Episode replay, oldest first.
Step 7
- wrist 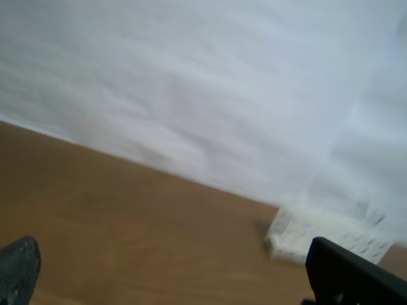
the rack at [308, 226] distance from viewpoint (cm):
48.0
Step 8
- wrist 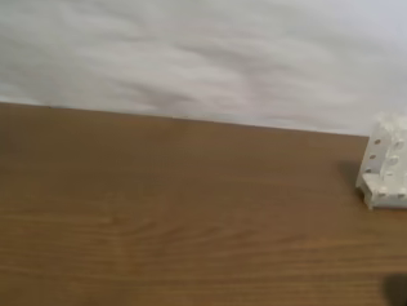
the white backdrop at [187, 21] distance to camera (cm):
57.5
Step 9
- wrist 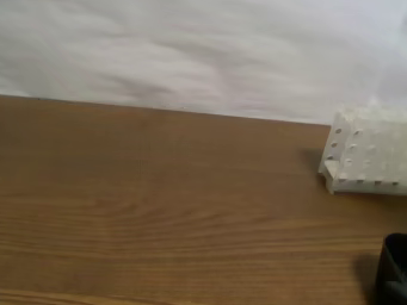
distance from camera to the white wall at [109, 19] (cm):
56.5
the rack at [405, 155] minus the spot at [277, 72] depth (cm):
-14.4
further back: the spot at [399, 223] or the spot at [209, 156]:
spot at [209, 156]
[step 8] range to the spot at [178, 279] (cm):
34.4
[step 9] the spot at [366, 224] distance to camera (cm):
42.6
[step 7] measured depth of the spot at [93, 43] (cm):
54.7
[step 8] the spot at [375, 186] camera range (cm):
46.1
